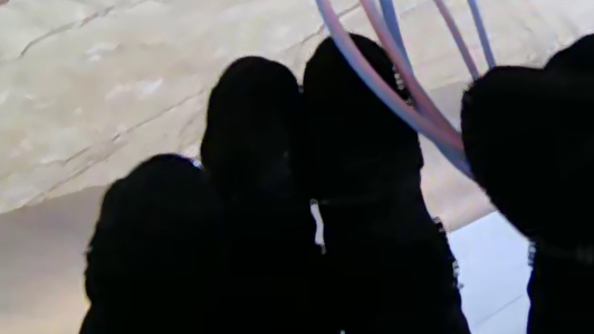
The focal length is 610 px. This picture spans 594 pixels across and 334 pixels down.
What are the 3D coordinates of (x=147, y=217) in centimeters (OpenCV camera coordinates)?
(-1.9, 0.6, 8.6)

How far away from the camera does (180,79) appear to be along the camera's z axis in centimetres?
37.6

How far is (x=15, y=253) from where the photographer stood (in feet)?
1.504

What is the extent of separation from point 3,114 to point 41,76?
0.032 m

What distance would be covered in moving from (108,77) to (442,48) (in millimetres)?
272

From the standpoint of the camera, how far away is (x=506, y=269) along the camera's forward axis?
587 mm

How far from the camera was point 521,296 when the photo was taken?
1.895 ft

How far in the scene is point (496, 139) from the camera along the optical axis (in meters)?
0.076

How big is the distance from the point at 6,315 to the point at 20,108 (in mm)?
172

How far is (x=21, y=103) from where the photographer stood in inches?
13.17

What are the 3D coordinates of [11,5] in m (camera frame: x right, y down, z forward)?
(-0.113, -0.067, 0.269)

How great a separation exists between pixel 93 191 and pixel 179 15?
191mm

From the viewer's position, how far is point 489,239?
599mm

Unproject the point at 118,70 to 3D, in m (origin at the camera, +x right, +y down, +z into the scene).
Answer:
(-0.091, -0.052, 0.341)

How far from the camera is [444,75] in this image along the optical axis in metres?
0.552

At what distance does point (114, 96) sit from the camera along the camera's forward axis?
36.3 cm

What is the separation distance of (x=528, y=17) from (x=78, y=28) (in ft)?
1.274
